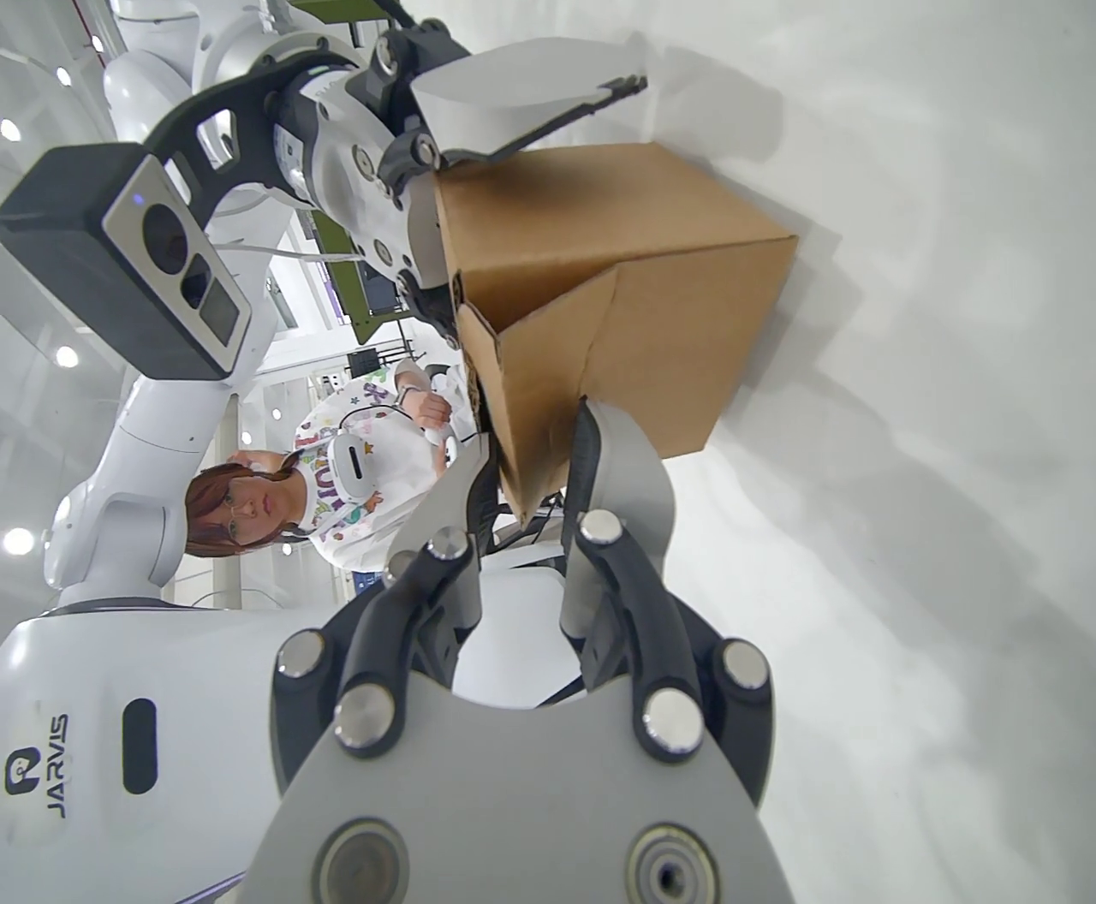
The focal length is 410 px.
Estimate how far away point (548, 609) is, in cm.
51.9
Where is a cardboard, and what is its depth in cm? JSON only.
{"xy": [610, 274], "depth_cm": 9.3}
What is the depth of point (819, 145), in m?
0.091
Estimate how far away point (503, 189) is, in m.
0.112
